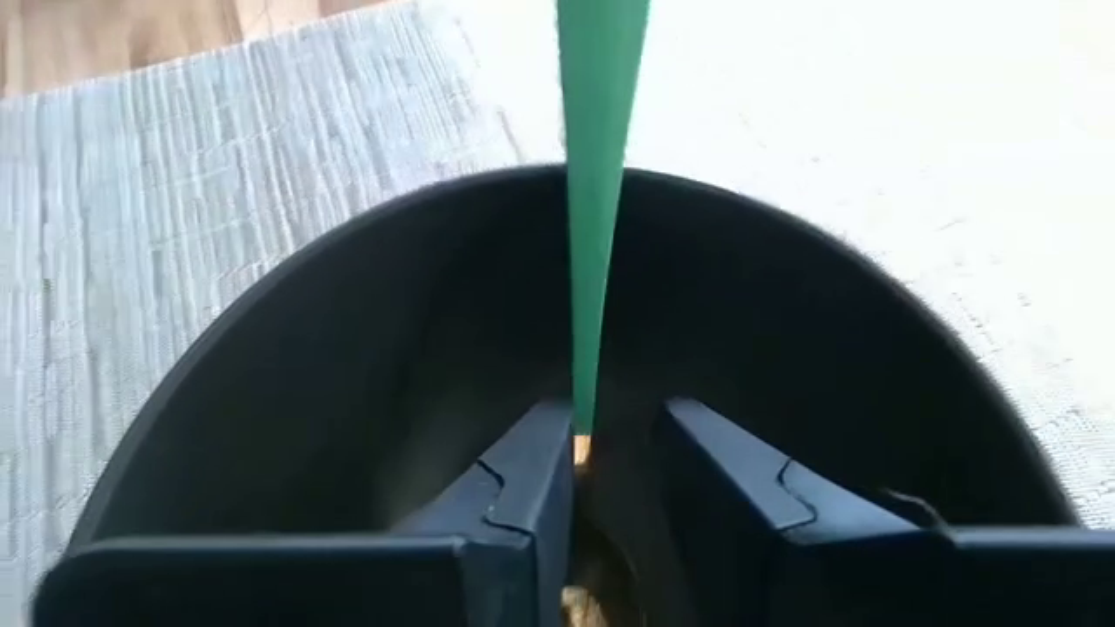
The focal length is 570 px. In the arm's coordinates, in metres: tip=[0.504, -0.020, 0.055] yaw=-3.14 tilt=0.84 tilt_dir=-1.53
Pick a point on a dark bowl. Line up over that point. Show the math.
Dark bowl: pixel (370, 366)
Where the gripper would land: (612, 473)
Offset right in the image ≈ -0.055 m
Offset up in the image ≈ 0.014 m
Image right, in the arm's axes = (cos(yaw), sin(yaw)) = (cos(-3.14), sin(-3.14)) = (-1.000, -0.002)
Image up, in the arm's axes = (-sin(yaw), cos(yaw)) = (0.002, -1.000)
Move = offset right × image right + offset up × image up = -0.055 × (-1.000, -0.002) + 0.014 × (0.002, -1.000) = (0.055, -0.014) m
New position = tip + move = (0.504, -0.020) + (0.055, -0.014) = (0.559, -0.034) m
Distance to move = √(0.055² + (-0.014)²) = 0.057 m
Lined up before the move (within 0.02 m)? 0.057 ≥ 0.02, so no
